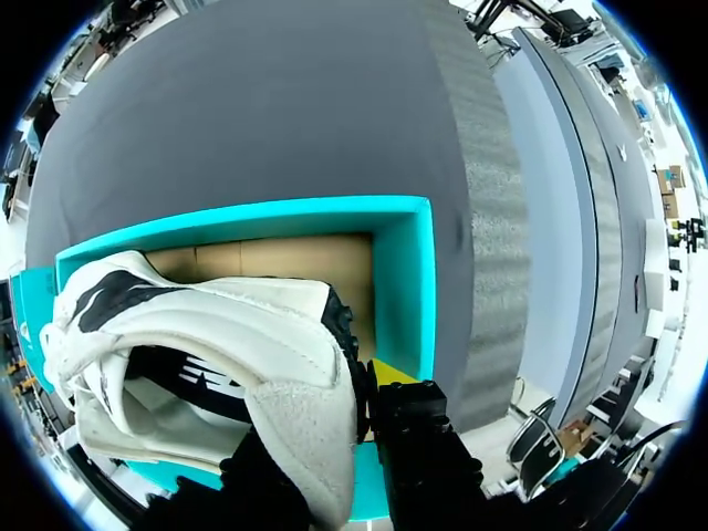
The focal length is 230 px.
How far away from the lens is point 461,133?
26.0 centimetres

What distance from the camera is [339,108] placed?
0.790 feet

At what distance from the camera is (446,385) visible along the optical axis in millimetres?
281

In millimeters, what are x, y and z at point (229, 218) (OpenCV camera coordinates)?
(-64, -27, 108)

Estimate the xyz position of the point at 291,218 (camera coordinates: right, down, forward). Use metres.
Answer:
(-0.034, -0.030, 0.127)

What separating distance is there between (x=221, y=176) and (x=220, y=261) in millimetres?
103

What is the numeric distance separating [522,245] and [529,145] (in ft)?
0.620

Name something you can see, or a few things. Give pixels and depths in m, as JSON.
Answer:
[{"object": "shoe", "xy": [211, 333], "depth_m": 0.065}, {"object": "shoebox", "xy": [404, 278], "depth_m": 0.151}]

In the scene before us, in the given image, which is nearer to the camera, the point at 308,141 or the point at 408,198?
the point at 408,198

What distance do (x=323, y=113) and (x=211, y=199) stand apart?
0.563 feet

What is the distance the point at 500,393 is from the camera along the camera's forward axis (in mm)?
297

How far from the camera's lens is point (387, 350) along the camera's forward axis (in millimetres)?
204

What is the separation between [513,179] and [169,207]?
49.1cm

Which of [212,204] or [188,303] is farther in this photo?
[212,204]

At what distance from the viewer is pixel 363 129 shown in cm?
24.6

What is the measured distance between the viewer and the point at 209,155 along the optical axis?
9.01 inches

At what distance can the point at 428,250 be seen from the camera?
120mm

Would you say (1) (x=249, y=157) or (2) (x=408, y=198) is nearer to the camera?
(2) (x=408, y=198)
